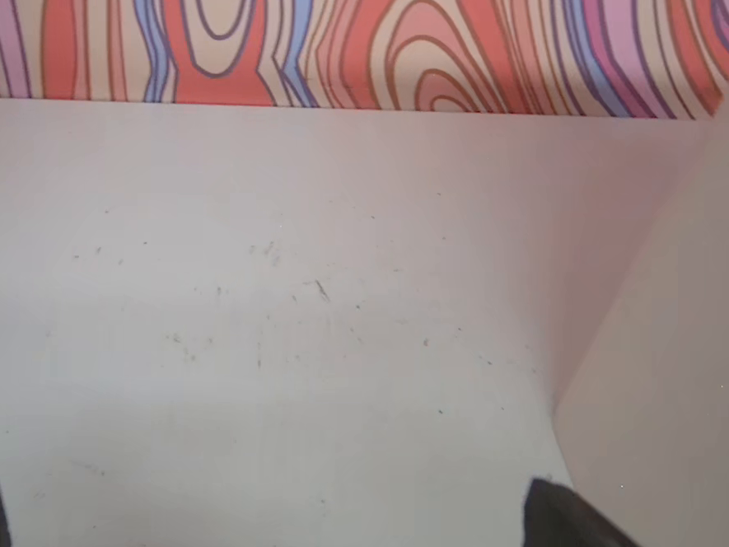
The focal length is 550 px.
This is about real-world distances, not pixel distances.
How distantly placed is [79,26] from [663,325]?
18.21 inches

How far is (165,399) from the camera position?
0.844 ft

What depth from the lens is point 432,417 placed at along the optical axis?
278 millimetres

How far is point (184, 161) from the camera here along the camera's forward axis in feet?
1.288

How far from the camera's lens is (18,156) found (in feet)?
1.211

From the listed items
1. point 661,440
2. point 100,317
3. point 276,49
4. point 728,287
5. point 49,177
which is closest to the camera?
point 728,287

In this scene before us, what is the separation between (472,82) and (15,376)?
0.432 meters

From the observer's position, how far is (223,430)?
0.829ft

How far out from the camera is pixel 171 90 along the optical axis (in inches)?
18.74

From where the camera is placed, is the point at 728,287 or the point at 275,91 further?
the point at 275,91

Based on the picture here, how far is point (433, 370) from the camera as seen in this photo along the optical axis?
297 mm

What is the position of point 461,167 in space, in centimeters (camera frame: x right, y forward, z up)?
(7.0, 43.3, 7.7)

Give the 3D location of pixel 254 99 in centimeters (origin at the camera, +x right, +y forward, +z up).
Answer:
(-10.3, 49.4, 15.3)

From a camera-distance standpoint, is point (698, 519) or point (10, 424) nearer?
point (698, 519)

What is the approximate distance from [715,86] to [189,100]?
47.9 cm

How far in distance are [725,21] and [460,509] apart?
47.7 centimetres

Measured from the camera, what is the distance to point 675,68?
0.538m

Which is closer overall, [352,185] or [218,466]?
[218,466]

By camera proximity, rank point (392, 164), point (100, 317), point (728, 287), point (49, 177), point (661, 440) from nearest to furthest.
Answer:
1. point (728, 287)
2. point (661, 440)
3. point (100, 317)
4. point (49, 177)
5. point (392, 164)

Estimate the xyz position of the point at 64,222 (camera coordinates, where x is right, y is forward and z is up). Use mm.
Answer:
(-195, 329, 30)

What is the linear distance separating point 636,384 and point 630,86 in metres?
0.399

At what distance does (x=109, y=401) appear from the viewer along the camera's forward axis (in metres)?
0.252

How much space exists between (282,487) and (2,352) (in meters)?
0.155
